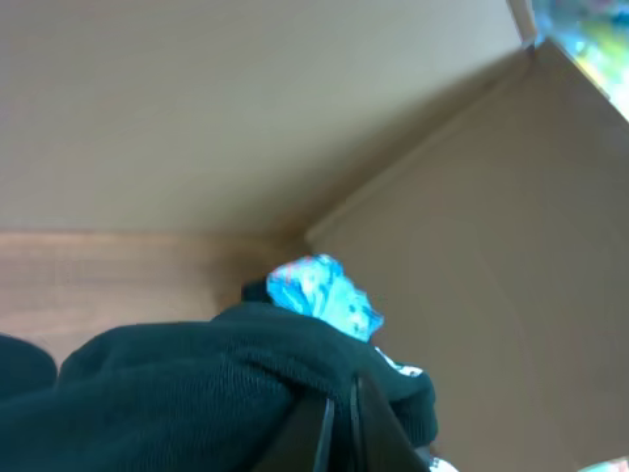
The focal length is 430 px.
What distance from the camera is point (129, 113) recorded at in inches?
22.59

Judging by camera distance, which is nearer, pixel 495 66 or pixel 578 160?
pixel 578 160

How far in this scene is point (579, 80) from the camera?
2.643ft

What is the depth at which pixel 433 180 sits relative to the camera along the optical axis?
3.223 ft

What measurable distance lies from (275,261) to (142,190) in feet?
1.305

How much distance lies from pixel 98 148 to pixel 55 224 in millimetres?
175

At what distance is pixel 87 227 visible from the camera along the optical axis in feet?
2.413

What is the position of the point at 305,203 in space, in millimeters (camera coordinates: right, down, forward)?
(-18, -77, 1027)

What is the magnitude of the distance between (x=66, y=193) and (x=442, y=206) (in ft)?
2.403

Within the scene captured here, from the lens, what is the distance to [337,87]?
707 mm

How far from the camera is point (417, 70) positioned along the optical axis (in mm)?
763

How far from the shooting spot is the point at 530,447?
0.838 m

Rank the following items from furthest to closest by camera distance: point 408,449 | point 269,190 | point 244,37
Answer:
point 269,190 > point 244,37 > point 408,449

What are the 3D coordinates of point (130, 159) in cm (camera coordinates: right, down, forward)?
(-26.9, -11.3, 64.6)

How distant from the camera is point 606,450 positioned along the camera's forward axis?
30.10 inches

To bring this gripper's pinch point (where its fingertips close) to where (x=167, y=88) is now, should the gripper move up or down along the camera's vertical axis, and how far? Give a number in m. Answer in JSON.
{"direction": "up", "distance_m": 0.226}

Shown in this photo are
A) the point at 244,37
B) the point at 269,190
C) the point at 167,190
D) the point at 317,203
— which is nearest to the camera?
the point at 244,37

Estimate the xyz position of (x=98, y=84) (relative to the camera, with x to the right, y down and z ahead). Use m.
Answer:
(-0.254, -0.179, 0.521)

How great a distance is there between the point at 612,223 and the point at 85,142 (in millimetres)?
894

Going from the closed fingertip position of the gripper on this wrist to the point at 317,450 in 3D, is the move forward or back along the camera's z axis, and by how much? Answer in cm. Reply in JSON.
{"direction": "back", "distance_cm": 3.5}

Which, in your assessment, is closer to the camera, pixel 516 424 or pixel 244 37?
pixel 244 37

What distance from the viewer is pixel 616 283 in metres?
0.759

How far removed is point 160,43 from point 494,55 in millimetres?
655

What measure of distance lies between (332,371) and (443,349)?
0.940m

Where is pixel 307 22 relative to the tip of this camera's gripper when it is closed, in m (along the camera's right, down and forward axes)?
(-0.015, -0.320, 0.476)

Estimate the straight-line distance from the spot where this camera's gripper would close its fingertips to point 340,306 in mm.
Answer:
738

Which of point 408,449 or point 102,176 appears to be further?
point 102,176
